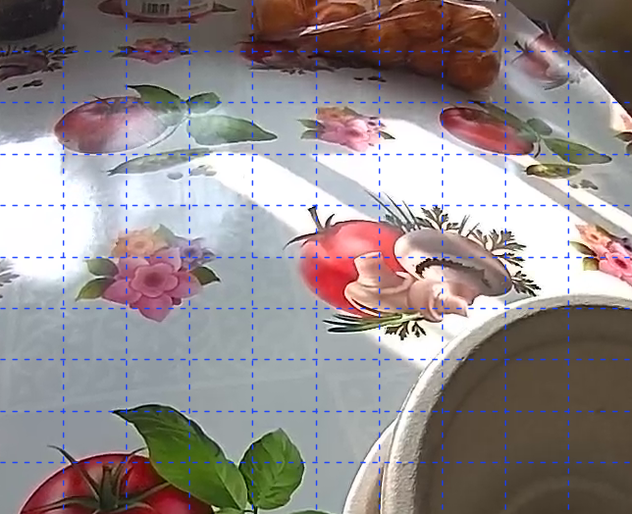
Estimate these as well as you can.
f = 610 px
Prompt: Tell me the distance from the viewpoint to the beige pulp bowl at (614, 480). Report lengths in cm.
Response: 15.2 centimetres

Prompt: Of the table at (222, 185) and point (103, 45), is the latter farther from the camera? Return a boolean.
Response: true

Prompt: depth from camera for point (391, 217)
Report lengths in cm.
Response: 30.3 centimetres

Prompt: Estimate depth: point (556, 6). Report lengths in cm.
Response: 71.4 centimetres

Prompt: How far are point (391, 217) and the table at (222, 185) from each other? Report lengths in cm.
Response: 8.6 centimetres

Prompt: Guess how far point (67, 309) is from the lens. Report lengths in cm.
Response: 22.8 centimetres

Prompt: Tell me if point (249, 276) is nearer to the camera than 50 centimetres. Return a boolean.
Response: true

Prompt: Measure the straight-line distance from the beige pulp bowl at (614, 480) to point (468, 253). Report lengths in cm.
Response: 15.4 centimetres

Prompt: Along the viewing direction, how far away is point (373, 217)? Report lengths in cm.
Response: 30.0 centimetres

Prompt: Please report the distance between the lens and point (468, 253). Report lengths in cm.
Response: 29.0 centimetres

